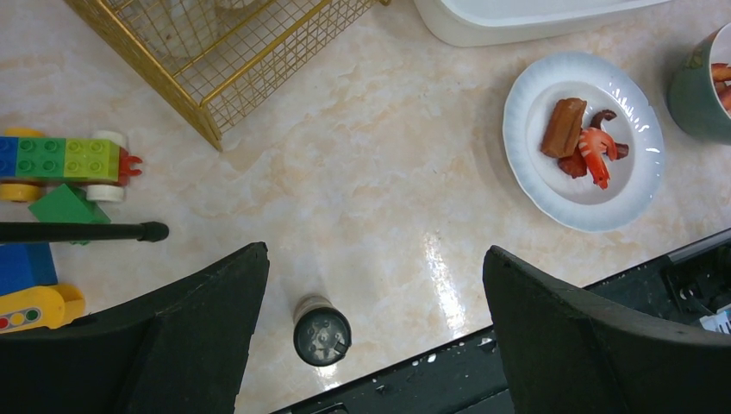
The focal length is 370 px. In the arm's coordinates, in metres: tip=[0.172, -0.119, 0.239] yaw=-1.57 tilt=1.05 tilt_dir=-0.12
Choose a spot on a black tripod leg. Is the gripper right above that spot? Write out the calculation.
Black tripod leg: at (86, 231)
Where the gripper would land: (322, 265)
Error right in the picture ≈ -0.175 m
Error up in the picture ≈ 0.019 m
Picture right, in the arm's axes = (cos(yaw), sin(yaw)) = (cos(-1.57), sin(-1.57)) = (0.001, -1.000)
Picture up, in the arm's axes = (-sin(yaw), cos(yaw)) = (1.000, 0.001)
Move = error right × picture right + error up × picture up = -0.175 × (0.001, -1.000) + 0.019 × (1.000, 0.001) = (0.019, 0.175) m
Target = tip + move = (0.172, -0.119) + (0.019, 0.175) = (0.191, 0.056) m
Distance to move = √(0.019² + 0.175²) = 0.176 m
Lined up (within 0.02 m)? 0.176 ≥ 0.02, so no
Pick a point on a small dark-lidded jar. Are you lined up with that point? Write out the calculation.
Small dark-lidded jar: at (321, 332)
Where the gripper would land: (322, 265)
Error right in the picture ≈ -0.008 m
Error up in the picture ≈ -0.049 m
Picture right, in the arm's axes = (cos(yaw), sin(yaw)) = (cos(-1.57), sin(-1.57)) = (0.001, -1.000)
Picture up, in the arm's axes = (-sin(yaw), cos(yaw)) = (1.000, 0.001)
Move = error right × picture right + error up × picture up = -0.008 × (0.001, -1.000) + (-0.049) × (1.000, 0.001) = (-0.049, 0.008) m
Target = tip + move = (0.172, -0.119) + (-0.049, 0.008) = (0.123, -0.111) m
Distance to move = √((-0.049)² + 0.008²) = 0.050 m
Lined up (within 0.02 m)? 0.050 ≥ 0.02, so no
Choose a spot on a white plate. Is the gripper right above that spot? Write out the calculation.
White plate: at (527, 94)
Where the gripper would land: (322, 265)
Error right in the picture ≈ 0.216 m
Error up in the picture ≈ 0.188 m
Picture right, in the arm's axes = (cos(yaw), sin(yaw)) = (cos(-1.57), sin(-1.57)) = (0.001, -1.000)
Picture up, in the arm's axes = (-sin(yaw), cos(yaw)) = (1.000, 0.001)
Move = error right × picture right + error up × picture up = 0.216 × (0.001, -1.000) + 0.188 × (1.000, 0.001) = (0.188, -0.216) m
Target = tip + move = (0.172, -0.119) + (0.188, -0.216) = (0.360, -0.335) m
Distance to move = √(0.188² + (-0.216)²) = 0.286 m
Lined up (within 0.02 m)? 0.286 ≥ 0.02, so no
